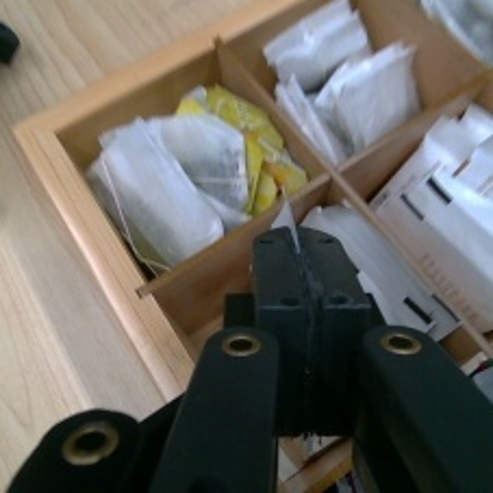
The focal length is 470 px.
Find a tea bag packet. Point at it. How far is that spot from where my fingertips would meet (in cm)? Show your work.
Where the fingertips would meet: pixel (290, 259), depth ≈ 11.2 cm
Tea bag packet: pixel (326, 40), depth ≈ 19.0 cm
Forward = object depth − fingertip depth = 19.0 − 11.2 = 7.8 cm
Right of the fingertips ≈ 2.1 cm
Down from the fingertips ≈ -8.4 cm
Total distance = √(forward² + right² + down²) = √(7.8² + 2.1² + (-8.4)²) = 11.7 cm
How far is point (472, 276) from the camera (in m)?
0.138
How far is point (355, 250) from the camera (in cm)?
15.1
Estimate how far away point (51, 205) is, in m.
0.236
